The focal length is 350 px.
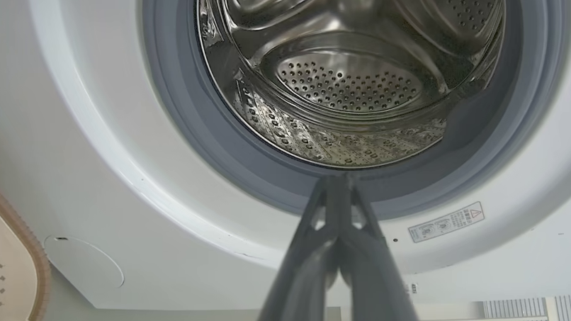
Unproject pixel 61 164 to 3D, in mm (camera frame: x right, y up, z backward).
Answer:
(-231, -4, -401)

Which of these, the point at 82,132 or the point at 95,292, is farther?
the point at 95,292

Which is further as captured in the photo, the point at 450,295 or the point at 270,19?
the point at 270,19

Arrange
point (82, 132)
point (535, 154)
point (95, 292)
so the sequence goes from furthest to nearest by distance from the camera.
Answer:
point (95, 292)
point (82, 132)
point (535, 154)

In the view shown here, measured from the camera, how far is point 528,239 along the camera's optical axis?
323 mm

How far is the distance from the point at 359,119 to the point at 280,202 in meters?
0.40

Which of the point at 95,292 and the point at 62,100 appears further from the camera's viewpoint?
the point at 95,292

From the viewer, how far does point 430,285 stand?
0.39 meters

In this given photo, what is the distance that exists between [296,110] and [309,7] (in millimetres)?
202

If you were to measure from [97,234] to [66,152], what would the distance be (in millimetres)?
121

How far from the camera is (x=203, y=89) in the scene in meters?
0.39

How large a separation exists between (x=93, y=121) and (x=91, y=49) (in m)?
0.07

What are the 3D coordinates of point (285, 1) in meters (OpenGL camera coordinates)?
(0.002, 0.285, -0.635)

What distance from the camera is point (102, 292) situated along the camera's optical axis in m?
0.55

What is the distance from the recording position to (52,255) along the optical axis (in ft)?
1.69

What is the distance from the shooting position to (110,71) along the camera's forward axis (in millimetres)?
348

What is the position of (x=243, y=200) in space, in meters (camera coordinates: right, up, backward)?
(-0.046, -0.046, -0.407)

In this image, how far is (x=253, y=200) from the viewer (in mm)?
403

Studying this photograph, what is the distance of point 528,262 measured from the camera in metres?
0.34

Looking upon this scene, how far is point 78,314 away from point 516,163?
66.2 centimetres

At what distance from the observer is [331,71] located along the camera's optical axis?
0.70 m

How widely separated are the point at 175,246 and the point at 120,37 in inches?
9.41

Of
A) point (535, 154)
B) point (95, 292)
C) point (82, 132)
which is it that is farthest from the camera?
point (95, 292)
